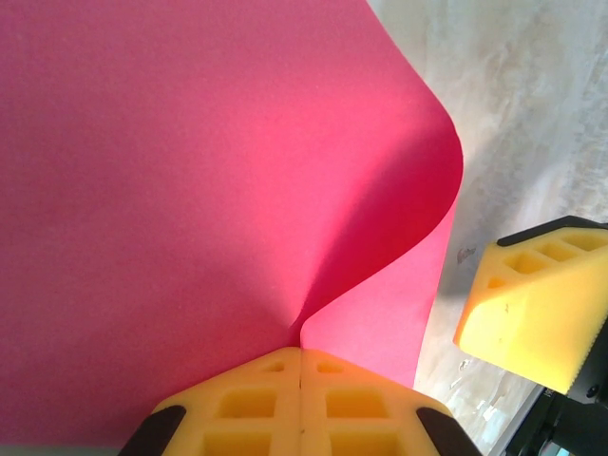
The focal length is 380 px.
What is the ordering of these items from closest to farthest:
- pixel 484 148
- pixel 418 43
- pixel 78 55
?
pixel 78 55
pixel 418 43
pixel 484 148

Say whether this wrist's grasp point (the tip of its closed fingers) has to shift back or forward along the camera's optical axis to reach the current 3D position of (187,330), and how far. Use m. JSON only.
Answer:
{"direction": "back", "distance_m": 0.024}

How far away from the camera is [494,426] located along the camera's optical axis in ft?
0.910

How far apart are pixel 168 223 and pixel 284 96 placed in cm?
3.2

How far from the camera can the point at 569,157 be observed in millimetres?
207

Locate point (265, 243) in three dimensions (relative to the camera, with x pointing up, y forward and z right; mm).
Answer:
(-3, 77, -7)

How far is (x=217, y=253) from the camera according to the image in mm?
69

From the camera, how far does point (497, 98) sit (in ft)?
0.422

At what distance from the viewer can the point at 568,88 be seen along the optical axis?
0.174 meters

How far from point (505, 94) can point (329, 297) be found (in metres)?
0.101

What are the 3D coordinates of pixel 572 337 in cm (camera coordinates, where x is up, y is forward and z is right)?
(-3.1, 10.8, 8.0)

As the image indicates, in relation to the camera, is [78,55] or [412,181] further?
[412,181]

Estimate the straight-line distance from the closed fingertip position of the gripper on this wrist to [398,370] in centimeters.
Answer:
5.5

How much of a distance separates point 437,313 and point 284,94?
11.1cm

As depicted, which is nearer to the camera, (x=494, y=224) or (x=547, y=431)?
(x=494, y=224)

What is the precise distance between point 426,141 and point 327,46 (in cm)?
4.4

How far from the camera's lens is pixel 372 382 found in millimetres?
72

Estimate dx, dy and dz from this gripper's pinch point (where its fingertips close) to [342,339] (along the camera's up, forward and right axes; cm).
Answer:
(0.5, 0.9, 1.1)

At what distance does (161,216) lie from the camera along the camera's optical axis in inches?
2.38

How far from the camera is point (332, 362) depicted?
0.081 meters

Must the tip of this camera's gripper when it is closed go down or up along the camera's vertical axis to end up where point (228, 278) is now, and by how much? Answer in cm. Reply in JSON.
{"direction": "up", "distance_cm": 2.5}

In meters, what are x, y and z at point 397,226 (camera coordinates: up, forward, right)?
(0.001, 0.106, 0.028)

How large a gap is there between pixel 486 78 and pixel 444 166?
0.036m

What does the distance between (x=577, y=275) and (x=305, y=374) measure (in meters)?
0.078

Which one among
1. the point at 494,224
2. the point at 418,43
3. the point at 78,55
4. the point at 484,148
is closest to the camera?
the point at 78,55

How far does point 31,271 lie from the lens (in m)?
0.051

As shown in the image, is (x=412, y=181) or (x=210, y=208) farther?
(x=412, y=181)
